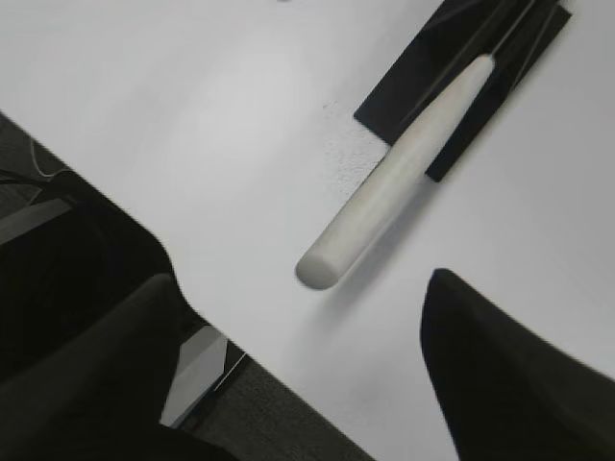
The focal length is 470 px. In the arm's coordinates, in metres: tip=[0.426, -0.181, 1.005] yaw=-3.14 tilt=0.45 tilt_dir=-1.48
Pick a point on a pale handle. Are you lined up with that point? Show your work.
Pale handle: at (381, 196)
Where the gripper would land: (309, 276)
Offset right in the image ≈ 0.030 m
Offset up in the image ≈ 0.034 m
Image right, in the arm's axes = (cos(yaw), sin(yaw)) = (cos(-3.14), sin(-3.14)) = (-1.000, -0.002)
Image up, in the arm's axes = (-sin(yaw), cos(yaw)) = (0.002, -1.000)
Move = offset right × image right + offset up × image up = 0.030 × (-1.000, -0.002) + 0.034 × (0.002, -1.000) = (-0.030, -0.034) m
New position = tip + move = (0.426, -0.181) + (-0.030, -0.034) = (0.396, -0.215) m
Distance to move = √((-0.030)² + (-0.034)²) = 0.045 m
Lined up (within 0.02 m)? 0.045 ≥ 0.02, so no
